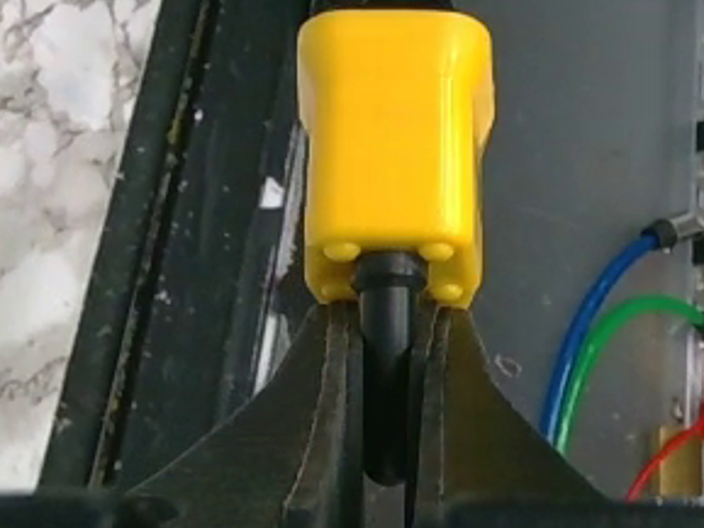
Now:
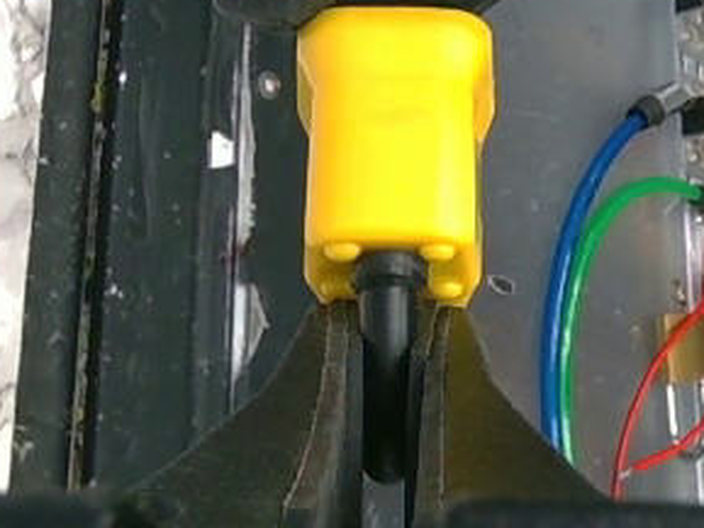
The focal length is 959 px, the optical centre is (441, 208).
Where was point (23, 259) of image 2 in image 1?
[91, 252]
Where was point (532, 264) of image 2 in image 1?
[539, 353]
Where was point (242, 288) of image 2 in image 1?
[273, 317]
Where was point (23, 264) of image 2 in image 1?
[91, 256]
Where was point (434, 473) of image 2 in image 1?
on the gripper
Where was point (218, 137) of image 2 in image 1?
[271, 182]
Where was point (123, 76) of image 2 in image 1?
[198, 115]
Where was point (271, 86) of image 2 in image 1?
hidden
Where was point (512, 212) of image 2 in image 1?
[525, 302]
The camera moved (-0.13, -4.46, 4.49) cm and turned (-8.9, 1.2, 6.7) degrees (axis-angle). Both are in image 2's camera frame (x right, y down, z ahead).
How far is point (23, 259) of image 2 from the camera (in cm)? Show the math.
Match in image 1: (91, 252)
Lens distortion: small
With the camera's turn undone = (91, 252) rotated by (8.9, -1.2, -6.7) degrees = (66, 145)
Shift in y = 145 - 259 = -114 px
Pixels from centre = 145 - 208 = -63 px
Depth = (focal length × move down - pixels from centre × move ahead) / shift = (959 × (-4.46) - (-63) × 4.49) / (-114) = (-4277.14 - (-282.87)) / (-114) = -3994.27 / (-114) = 35.0 cm
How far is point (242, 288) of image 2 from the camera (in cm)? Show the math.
Match in image 1: (273, 317)
Lens distortion: small
With the camera's turn undone = (273, 317) rotated by (8.9, -1.2, -6.7) degrees = (259, 188)
Shift in y = 188 - 288 = -100 px
Pixels from centre = 188 - 208 = -20 px
Depth = (focal length × move down - pixels from centre × move ahead) / shift = (959 × (-4.46) - (-20) × 4.49) / (-100) = (-4277.14 - (-89.8)) / (-100) = -4187.34 / (-100) = 41.9 cm
